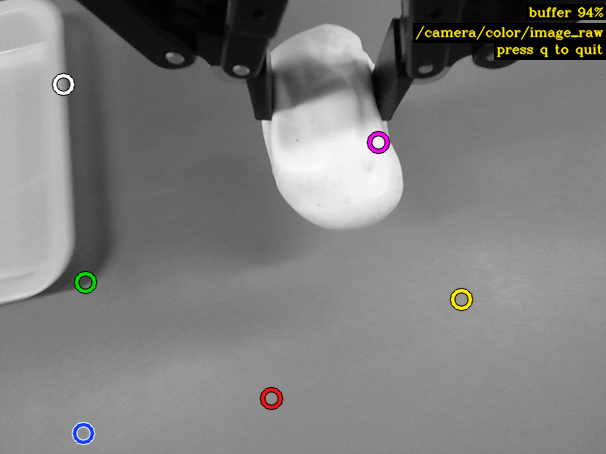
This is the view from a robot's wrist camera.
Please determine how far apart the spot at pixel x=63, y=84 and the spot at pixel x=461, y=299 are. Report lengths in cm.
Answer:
37.4 centimeters
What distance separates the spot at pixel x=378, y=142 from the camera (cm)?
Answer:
15.2 centimeters
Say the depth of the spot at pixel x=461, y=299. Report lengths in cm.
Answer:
26.4 centimeters
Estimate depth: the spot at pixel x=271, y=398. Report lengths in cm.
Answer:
25.6 centimeters
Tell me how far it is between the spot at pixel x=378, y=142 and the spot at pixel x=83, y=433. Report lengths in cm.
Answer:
28.1 centimeters
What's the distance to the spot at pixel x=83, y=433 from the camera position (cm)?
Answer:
25.7 centimeters
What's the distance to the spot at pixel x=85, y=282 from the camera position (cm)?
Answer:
28.1 centimeters
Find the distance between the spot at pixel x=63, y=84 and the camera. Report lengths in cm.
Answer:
32.0 centimeters
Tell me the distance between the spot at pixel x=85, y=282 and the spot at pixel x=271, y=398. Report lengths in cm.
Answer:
16.6 centimeters
